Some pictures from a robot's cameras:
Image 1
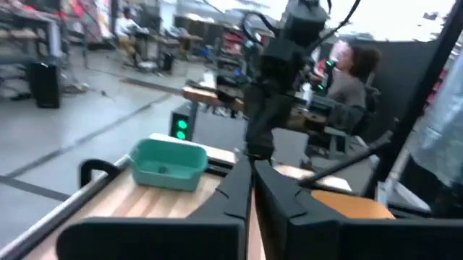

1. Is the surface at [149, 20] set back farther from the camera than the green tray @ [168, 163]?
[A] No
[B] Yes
B
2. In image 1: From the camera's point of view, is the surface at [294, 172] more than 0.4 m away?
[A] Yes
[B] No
A
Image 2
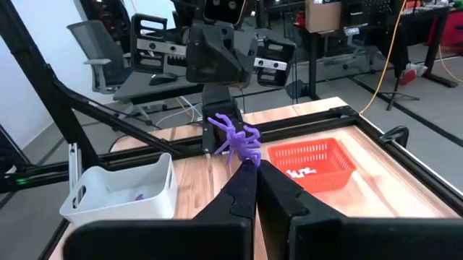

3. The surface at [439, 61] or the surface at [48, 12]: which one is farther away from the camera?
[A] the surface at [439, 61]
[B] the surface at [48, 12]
A
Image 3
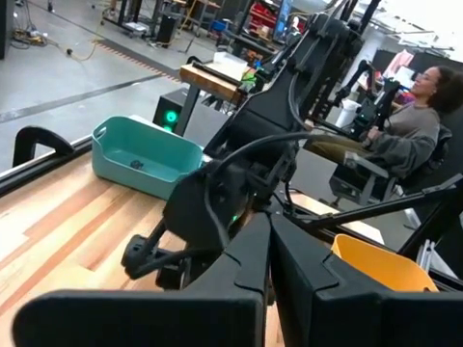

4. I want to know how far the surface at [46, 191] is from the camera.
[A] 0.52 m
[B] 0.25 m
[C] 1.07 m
A
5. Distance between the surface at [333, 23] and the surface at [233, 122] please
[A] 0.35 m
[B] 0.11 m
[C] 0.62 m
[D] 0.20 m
D
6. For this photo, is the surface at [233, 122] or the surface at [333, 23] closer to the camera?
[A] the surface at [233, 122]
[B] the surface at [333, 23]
A
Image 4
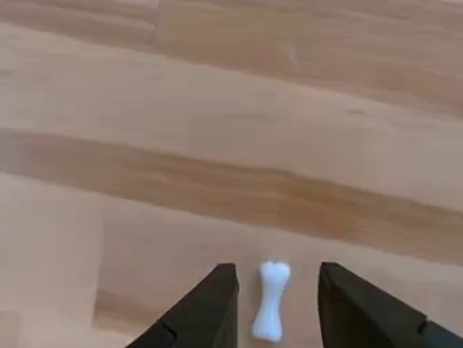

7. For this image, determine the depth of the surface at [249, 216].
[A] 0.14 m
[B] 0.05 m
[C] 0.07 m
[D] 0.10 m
A
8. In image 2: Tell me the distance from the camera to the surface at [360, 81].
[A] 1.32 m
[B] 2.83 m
B
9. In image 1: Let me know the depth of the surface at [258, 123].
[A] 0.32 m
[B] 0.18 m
A
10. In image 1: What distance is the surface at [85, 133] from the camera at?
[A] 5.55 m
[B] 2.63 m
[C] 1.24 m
B
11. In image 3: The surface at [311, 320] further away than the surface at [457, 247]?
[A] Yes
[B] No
B
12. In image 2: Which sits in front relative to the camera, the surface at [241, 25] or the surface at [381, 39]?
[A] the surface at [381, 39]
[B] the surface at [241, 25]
B
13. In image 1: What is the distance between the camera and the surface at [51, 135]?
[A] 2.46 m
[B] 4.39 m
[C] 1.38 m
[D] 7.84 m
A
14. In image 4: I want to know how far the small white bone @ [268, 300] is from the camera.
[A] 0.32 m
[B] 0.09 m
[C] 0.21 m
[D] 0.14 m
D
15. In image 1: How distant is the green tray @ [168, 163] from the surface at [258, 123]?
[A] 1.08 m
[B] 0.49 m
B
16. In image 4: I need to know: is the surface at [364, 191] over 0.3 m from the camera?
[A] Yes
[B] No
B
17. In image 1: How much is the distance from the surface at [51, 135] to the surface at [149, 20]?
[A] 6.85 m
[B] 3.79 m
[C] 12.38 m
B
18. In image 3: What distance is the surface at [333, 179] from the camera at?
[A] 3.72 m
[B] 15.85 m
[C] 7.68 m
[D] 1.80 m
D
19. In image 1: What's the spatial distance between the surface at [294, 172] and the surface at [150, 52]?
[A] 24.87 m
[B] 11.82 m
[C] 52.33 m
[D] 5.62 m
D
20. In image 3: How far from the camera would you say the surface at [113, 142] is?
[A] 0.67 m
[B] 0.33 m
A
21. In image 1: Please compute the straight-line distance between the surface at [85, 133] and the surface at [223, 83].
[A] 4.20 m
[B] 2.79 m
B
